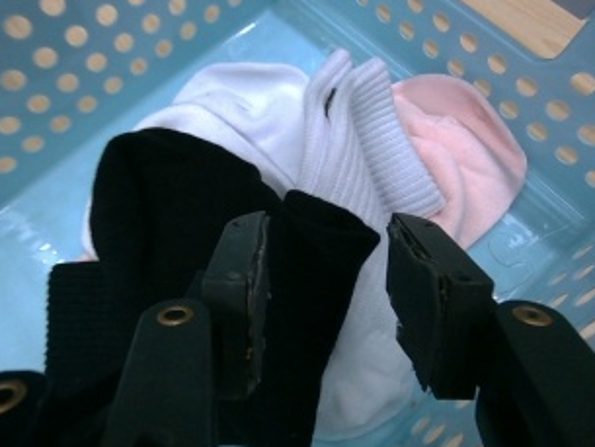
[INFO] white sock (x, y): (367, 123)
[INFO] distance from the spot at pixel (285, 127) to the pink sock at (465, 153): 8 centimetres
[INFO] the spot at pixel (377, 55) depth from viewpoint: 22 centimetres
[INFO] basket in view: 1
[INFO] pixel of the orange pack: orange pack not found
